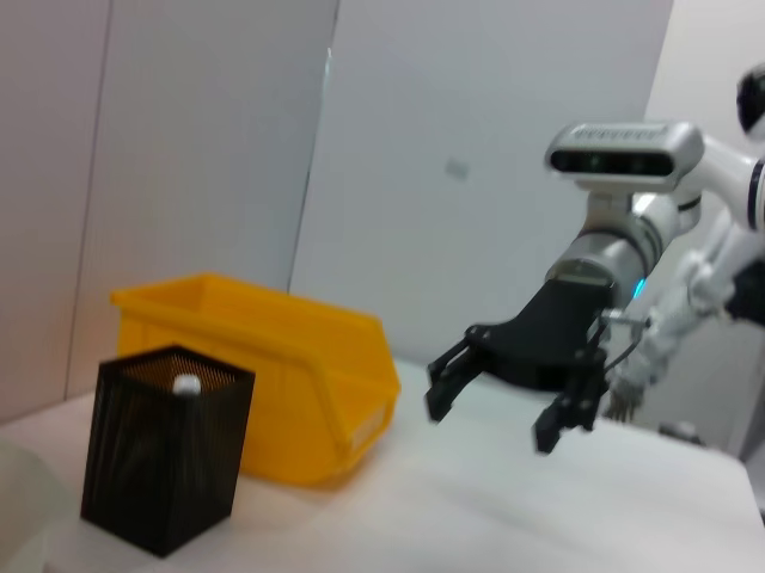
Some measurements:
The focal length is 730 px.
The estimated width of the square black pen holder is 9.7 centimetres.
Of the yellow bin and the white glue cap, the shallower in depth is the white glue cap.
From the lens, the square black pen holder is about 44.1 centimetres away.
